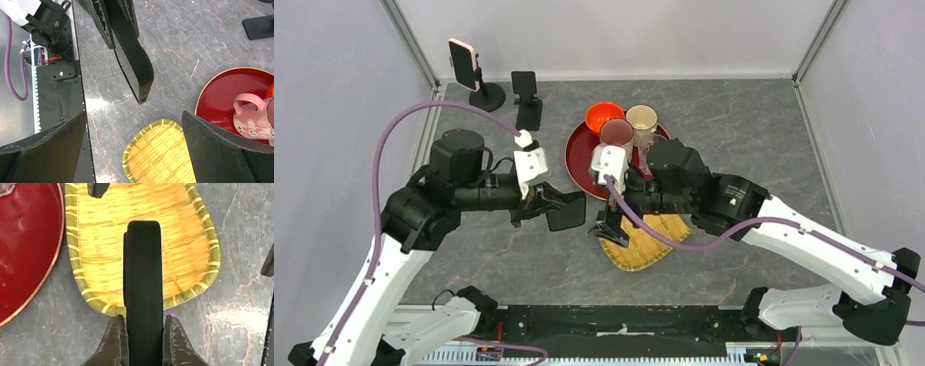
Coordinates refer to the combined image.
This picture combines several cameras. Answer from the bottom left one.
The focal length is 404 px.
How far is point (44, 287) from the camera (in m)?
0.485
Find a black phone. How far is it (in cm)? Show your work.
Position in the image: (143, 294)
Edges: (127, 327), (162, 326)
Size in the image = sqrt((162 - 127)^2 + (327 - 326)^2) = 35 px
Real size: about 1.1 cm
Distance from the camera = focal length * real size / size in the image = 404 * 1.1 / 35 = 12.7 cm
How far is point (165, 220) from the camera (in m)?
0.493
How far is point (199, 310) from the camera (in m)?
0.472
